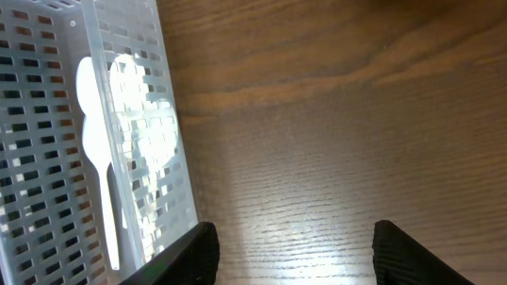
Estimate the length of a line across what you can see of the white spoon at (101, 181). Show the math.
Actual size ≈ 20.9 cm
Endpoints: (80, 62), (118, 269)
Size in the image = sqrt((118 - 80)^2 + (269 - 62)^2) = 210 px
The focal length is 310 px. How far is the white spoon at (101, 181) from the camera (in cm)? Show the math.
Distance from the camera = focal length * actual size / size in the image = 310 * 20.9 / 210 = 30.9 cm
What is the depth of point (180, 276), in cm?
6.9
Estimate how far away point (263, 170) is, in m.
0.27
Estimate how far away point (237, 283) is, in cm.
29.2
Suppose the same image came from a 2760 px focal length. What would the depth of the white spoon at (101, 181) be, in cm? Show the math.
Distance from the camera = focal length * actual size / size in the image = 2760 * 20.9 / 210 = 274.7 cm
